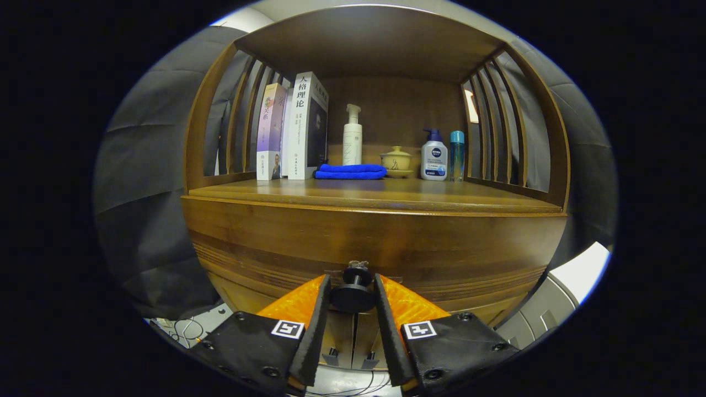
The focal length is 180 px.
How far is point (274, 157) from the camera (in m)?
0.31
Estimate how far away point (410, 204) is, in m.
0.14
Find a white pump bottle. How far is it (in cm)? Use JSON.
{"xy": [351, 128], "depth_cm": 36.4}
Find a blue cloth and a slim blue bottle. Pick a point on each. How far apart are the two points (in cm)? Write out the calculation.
Blue cloth: at (366, 171), depth ≈ 33.5 cm
Slim blue bottle: at (456, 148), depth ≈ 35.7 cm
Offset in the image plane ≈ 22.9 cm
Depth offset = 35.7 − 33.5 = 2.2 cm
Distance = √(offset in the image plane² + depth offset²) = √(22.9² + 2.2²) = 23.0 cm
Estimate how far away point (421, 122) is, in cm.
43.0
